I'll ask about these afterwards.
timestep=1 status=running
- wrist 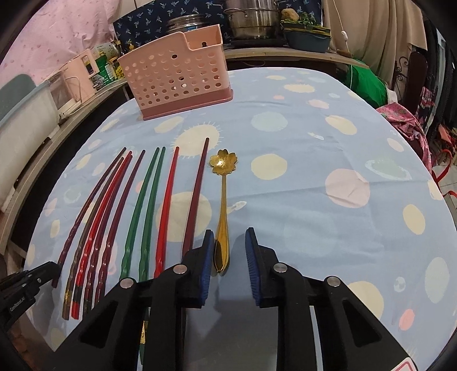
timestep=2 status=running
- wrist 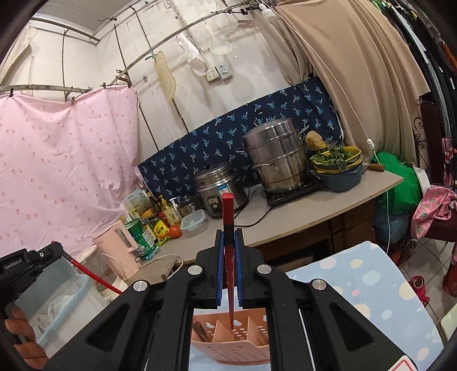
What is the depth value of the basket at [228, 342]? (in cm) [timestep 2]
19.4 centimetres.
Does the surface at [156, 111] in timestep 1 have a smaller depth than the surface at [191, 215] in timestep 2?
Yes.
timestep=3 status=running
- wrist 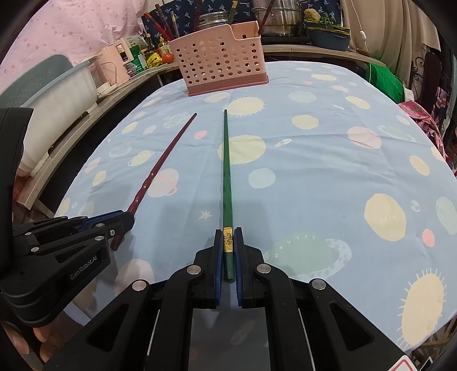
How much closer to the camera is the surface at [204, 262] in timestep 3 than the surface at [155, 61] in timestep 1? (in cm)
12.6 centimetres.
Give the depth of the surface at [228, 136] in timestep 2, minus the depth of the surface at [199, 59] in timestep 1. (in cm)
87.2 centimetres.
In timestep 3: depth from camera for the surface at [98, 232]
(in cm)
9.2 centimetres.
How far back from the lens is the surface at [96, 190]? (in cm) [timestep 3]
21.6 centimetres.
